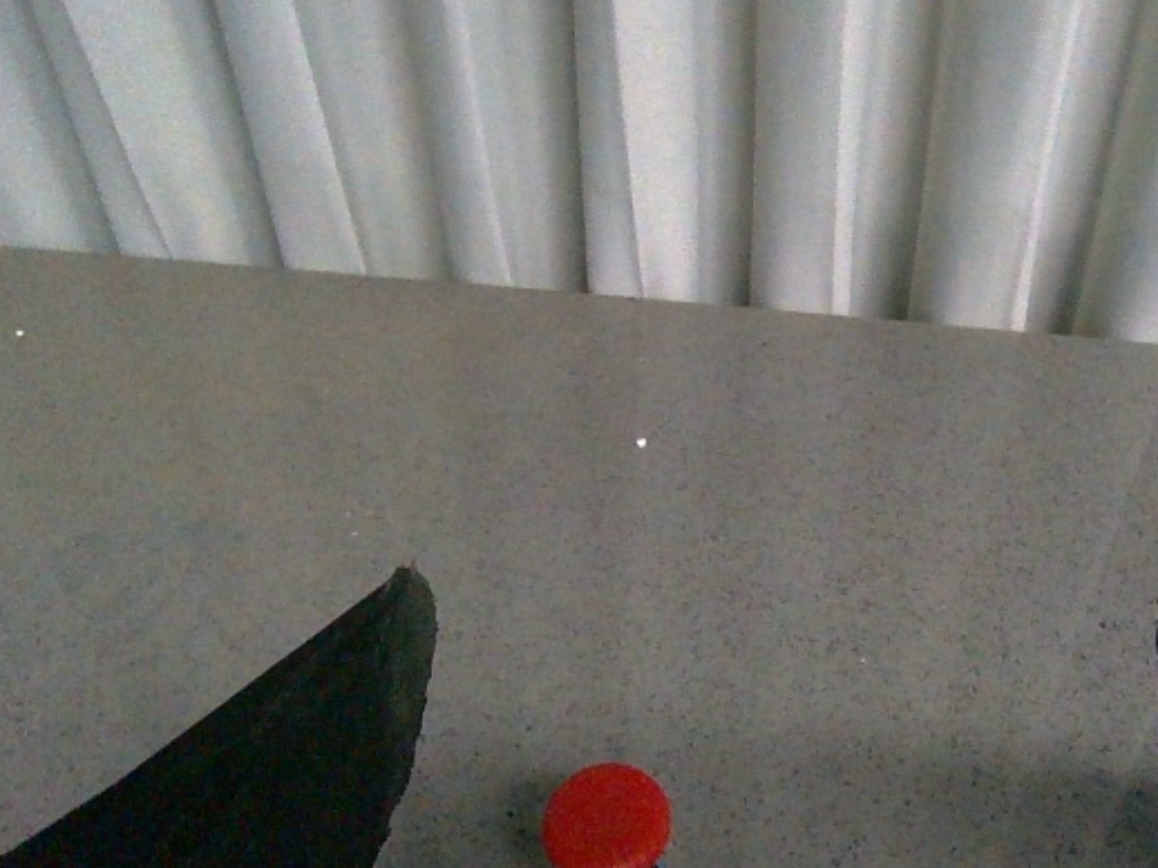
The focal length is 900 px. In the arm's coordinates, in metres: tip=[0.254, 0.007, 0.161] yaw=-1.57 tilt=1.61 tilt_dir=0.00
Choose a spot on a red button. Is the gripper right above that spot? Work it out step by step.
Red button: pixel (606, 831)
Spot straight below the gripper: below the image
Offset right in the image ~ -0.033 m
Offset up in the image ~ 0.089 m
Image right, in the arm's axes = (cos(yaw), sin(yaw)) = (cos(-1.57), sin(-1.57)) = (0.001, -1.000)
Image up, in the arm's axes = (-sin(yaw), cos(yaw)) = (1.000, 0.001)
Move = offset right * image right + offset up * image up = -0.033 * (0.001, -1.000) + 0.089 * (1.000, 0.001) = (0.089, 0.033) m
Goal = tip + move = (0.254, 0.007) + (0.089, 0.033) = (0.343, 0.040) m
Length of the move = sqrt(0.089**2 + 0.033**2) = 0.095 m
Lined up (within 0.02 m)? 0.095 >= 0.02, so no
